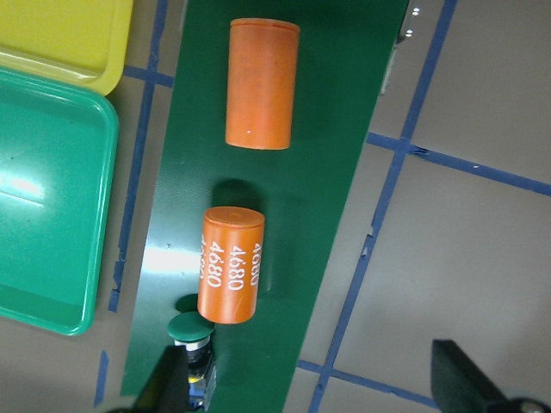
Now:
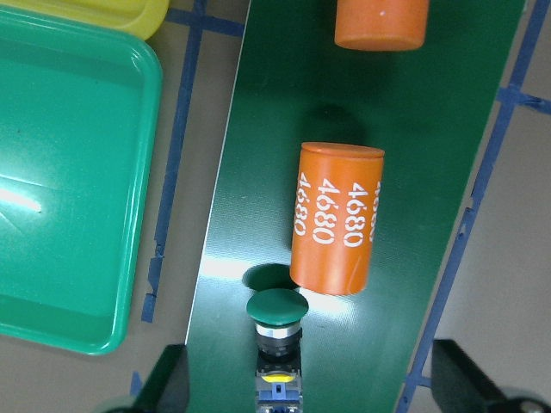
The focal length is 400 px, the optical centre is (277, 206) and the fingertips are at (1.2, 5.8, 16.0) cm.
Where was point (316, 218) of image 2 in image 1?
[209, 268]
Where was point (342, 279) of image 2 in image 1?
[229, 312]
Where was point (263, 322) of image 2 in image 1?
[177, 338]
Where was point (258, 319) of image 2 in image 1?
[174, 336]
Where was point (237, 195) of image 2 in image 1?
[165, 234]
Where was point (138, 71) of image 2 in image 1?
[100, 118]
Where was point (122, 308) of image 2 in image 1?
[89, 301]
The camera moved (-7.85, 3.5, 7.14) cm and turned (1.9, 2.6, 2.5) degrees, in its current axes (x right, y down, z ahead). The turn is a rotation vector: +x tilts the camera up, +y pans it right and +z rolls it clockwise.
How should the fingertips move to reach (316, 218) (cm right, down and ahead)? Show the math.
Match in image 1: (209, 268)
Lens distortion: small
Corrected for the turn = (209, 268) rotated by (-1.9, -2.6, -2.5) degrees = (193, 286)
Parallax in x = 193 - 316 = -123 px
Pixels from centre = 193 - 277 = -84 px
Depth = (focal length × move right - pixels from centre × move ahead) / parallax = (400 × (-7.85) - (-84) × 7.14) / (-123) = (-3140 - (-599.76)) / (-123) = -2540.24 / (-123) = 20.7 cm
Right of the camera = (x - centre x) × depth / focal length = (316 - 277) × 20.7 / 400 = 2.0 cm
Down from the camera = (y - centre y) × depth / focal length = (218 - 206) × 20.7 / 400 = 0.6 cm
From the fingertips = (right, down, depth) - fingertips = (2.0, 0.6, 20.7) - (1.2, 5.8, 16.0) = (0.8, -5.2, 4.7) cm
Between the fingers? no
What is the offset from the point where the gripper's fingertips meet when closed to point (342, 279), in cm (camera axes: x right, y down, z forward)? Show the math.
Match in image 1: (229, 312)
Lens distortion: small
Corrected for the turn = (229, 312) rotated by (-1.9, -2.6, -2.5) degrees = (215, 329)
Parallax in x = 215 - 342 = -127 px
Pixels from centre = 215 - 277 = -62 px
Depth = (focal length × move right - pixels from centre × move ahead) / parallax = (400 × (-7.85) - (-62) × 7.14) / (-127) = (-3140 - (-442.68)) / (-127) = -2697.32 / (-127) = 21.2 cm
Right of the camera = (x - centre x) × depth / focal length = (342 - 277) × 21.2 / 400 = 3.4 cm
Down from the camera = (y - centre y) × depth / focal length = (279 - 206) × 21.2 / 400 = 3.9 cm
From the fingertips = (right, down, depth) - fingertips = (3.4, 3.9, 21.2) - (1.2, 5.8, 16.0) = (2.2, -1.9, 5.2) cm
Between the fingers? no
